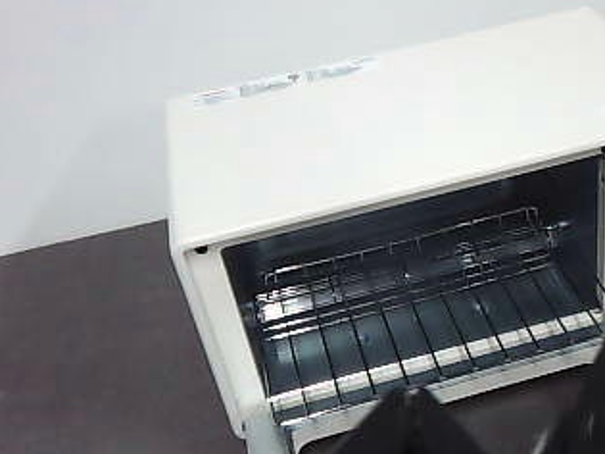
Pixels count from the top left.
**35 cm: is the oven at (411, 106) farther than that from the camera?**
Yes

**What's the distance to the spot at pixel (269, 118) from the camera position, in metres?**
0.65 m

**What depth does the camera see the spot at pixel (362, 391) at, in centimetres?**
63 cm

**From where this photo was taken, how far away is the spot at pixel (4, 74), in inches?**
34 in

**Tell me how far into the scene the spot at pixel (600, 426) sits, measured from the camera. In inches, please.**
8 in

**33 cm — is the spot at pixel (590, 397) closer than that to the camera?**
Yes

